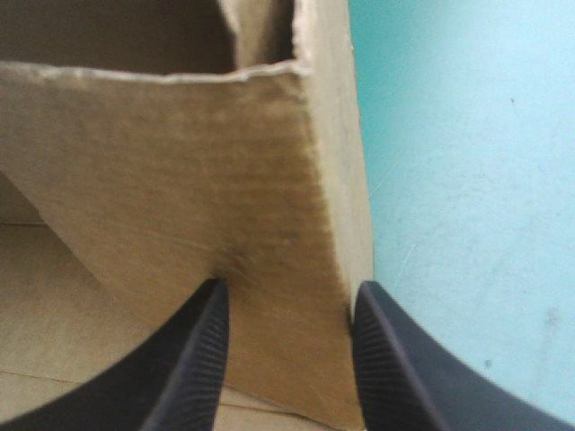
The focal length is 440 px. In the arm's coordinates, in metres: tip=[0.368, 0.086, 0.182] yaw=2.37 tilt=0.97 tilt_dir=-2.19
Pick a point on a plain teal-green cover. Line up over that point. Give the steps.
Plain teal-green cover: at (465, 81)
Going straight down, the gripper lands at: (291, 311)
Offset right in the picture ≈ 0.098 m
Offset up in the picture ≈ 0.200 m
Picture right, in the arm's axes = (cos(yaw), sin(yaw)) = (cos(2.37), sin(2.37)) = (-0.717, 0.697)
Picture up, in the arm's axes = (-sin(yaw), cos(yaw)) = (-0.697, -0.717)
Move = offset right * picture right + offset up * picture up = 0.098 * (-0.717, 0.697) + 0.200 * (-0.697, -0.717) = (-0.210, -0.075) m
Goal = tip + move = (0.368, 0.086) + (-0.210, -0.075) = (0.158, 0.011) m
Distance to move = sqrt((-0.210)^2 + (-0.075)^2) = 0.223 m
Lined up already (within 0.02 m)? 0.223 >= 0.02, so no
